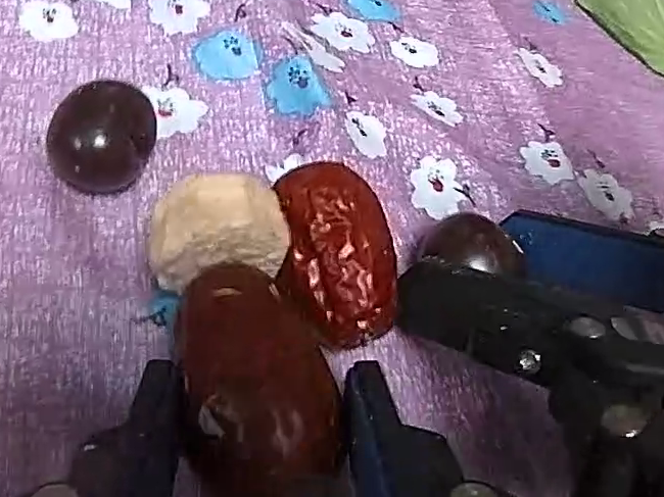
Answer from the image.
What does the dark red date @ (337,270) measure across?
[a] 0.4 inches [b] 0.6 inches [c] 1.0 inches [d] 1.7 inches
c
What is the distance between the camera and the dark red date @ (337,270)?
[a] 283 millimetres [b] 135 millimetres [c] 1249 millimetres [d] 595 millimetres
b
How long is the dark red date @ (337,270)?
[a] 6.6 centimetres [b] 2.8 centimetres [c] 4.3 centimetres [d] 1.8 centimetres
c
